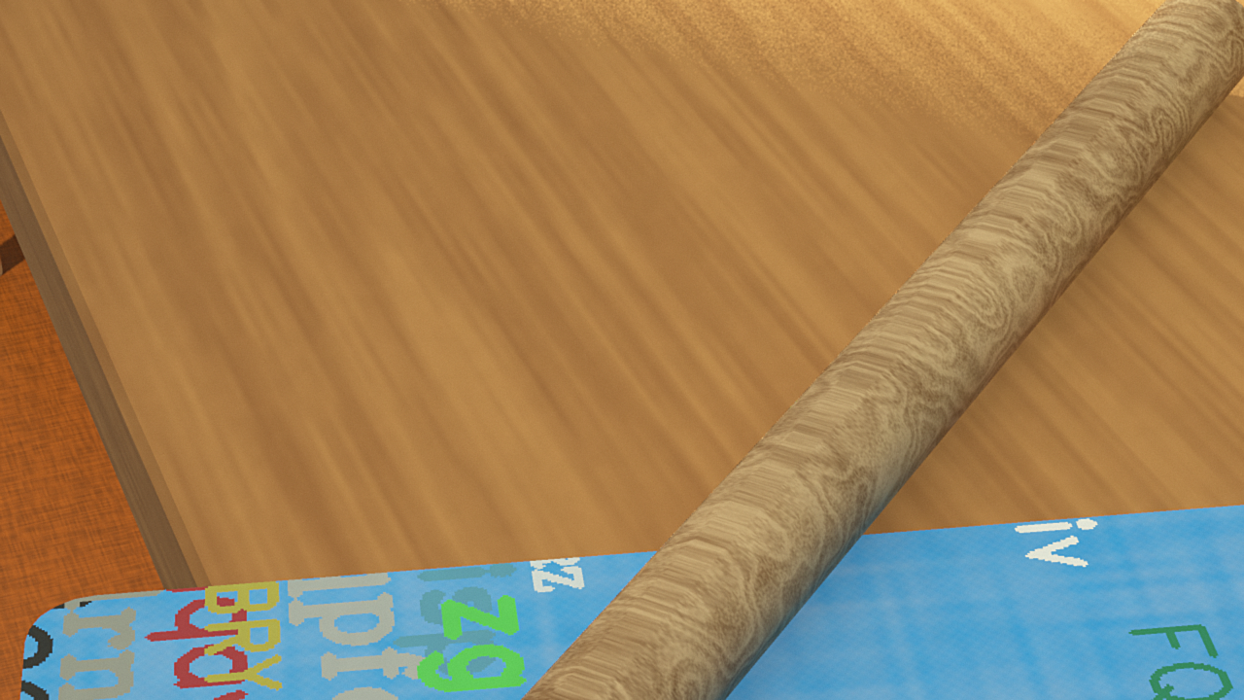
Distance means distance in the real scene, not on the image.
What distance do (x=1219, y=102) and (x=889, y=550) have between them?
0.175 meters

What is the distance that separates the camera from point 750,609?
19.20 inches

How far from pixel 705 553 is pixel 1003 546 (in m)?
0.070

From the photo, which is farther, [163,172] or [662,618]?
[163,172]

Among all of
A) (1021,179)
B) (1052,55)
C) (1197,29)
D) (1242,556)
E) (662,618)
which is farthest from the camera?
(1052,55)

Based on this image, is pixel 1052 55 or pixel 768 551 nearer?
pixel 768 551

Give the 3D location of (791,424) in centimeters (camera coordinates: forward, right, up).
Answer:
(52.4, 3.0, -1.3)

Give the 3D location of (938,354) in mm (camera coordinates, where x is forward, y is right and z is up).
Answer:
(546, 58, -1)

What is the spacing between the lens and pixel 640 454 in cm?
56.1

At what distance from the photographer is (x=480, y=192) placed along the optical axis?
64.7 centimetres

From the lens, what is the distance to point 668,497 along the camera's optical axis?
0.549m

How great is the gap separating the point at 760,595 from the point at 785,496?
22 mm

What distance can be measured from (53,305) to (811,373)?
0.568 ft

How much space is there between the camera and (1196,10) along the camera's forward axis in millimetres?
659

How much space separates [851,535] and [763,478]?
0.020 meters

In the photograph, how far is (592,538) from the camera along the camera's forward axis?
539 mm

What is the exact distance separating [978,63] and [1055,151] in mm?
94

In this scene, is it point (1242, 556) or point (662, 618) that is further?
point (1242, 556)

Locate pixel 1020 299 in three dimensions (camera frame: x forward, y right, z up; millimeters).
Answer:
(570, 77, 10)

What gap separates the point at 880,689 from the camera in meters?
0.501

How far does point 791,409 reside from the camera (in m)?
0.531

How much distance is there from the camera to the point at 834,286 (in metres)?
0.612

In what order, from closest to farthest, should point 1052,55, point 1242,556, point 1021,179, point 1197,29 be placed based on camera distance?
point 1242,556 → point 1021,179 → point 1197,29 → point 1052,55
